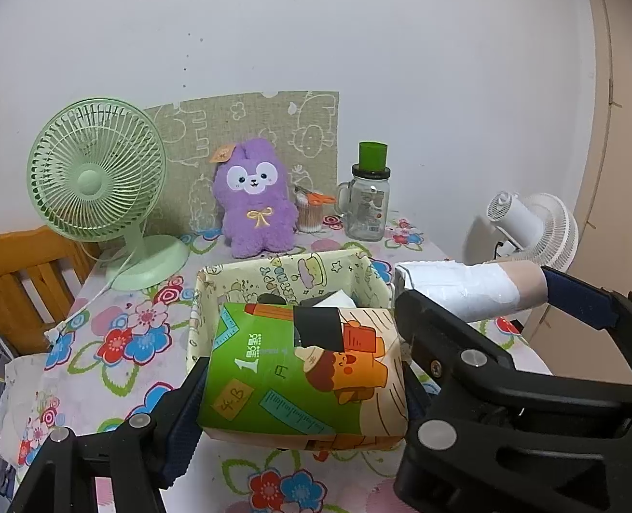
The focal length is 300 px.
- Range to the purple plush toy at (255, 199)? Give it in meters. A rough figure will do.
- 0.50 m
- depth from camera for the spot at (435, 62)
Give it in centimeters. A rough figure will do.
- 55 cm
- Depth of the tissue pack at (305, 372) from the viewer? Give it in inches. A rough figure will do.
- 4 in
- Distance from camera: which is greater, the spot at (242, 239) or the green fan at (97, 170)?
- the spot at (242, 239)
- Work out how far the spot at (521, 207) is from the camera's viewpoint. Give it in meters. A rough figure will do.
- 0.62 m
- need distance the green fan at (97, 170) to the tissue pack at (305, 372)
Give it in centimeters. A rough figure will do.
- 37 cm
